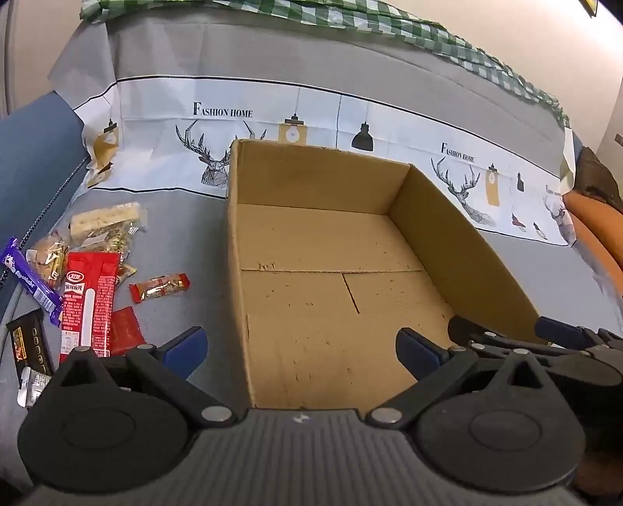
- Pixel (227, 358) or pixel (223, 18): which one is farther away from the camera?
= pixel (223, 18)
- Pixel (222, 71) or pixel (301, 221): which one is farther away from the camera?
= pixel (222, 71)
- Pixel (387, 190) or pixel (443, 127): which one is farther away from the camera?
= pixel (443, 127)
- I'm checking: pixel (549, 267) further than 1000mm from the camera? Reply YES or NO.
= NO
- Judging from the image, how far is pixel (549, 267) from pixel (301, 221)? Measure in millimetres. Digits only.
= 713
- How far are pixel (227, 358) and pixel (387, 190) from each other? Measure in millimetres. Digits only.
= 351
- Next, the distance between pixel (443, 127) and pixel (222, 71). Measure in millimetres. Digits only.
= 569
